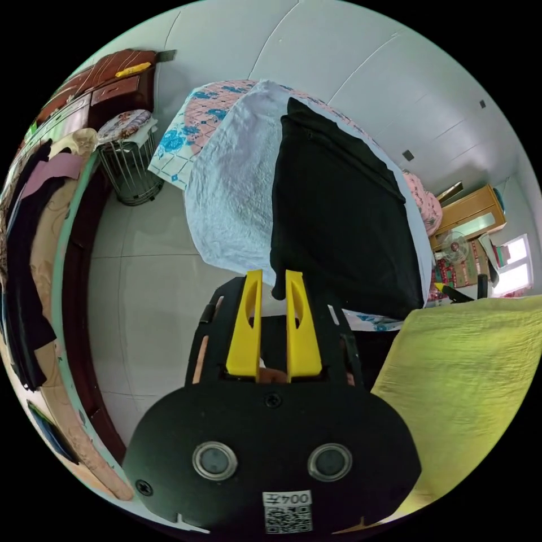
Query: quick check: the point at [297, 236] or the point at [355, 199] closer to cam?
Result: The point at [297, 236]
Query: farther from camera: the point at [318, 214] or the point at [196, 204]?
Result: The point at [318, 214]
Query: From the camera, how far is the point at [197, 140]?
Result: 319 millimetres
